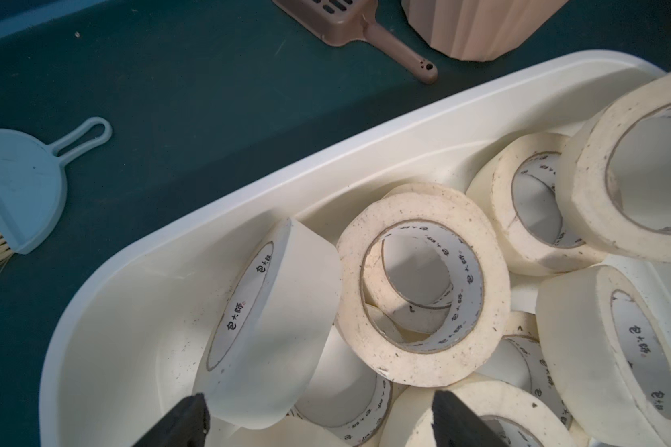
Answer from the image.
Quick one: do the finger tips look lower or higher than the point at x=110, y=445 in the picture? higher
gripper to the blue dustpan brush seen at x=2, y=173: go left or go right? left
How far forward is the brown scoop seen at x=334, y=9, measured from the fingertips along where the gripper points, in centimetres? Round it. 27 centimetres
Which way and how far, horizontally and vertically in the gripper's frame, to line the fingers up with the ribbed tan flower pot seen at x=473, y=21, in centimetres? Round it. right: 14 centimetres / up: 14 centimetres
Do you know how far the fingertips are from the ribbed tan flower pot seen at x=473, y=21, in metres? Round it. 0.31 metres
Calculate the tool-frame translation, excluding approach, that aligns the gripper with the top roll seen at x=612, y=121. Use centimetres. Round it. right: 20 centimetres / up: 7 centimetres
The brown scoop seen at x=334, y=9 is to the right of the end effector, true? yep
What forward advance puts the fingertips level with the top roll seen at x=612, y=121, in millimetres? 135 millimetres
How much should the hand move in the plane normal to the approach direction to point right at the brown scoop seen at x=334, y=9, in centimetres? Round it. right: 1 centimetre / up: 15 centimetres
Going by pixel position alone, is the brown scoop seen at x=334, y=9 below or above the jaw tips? above
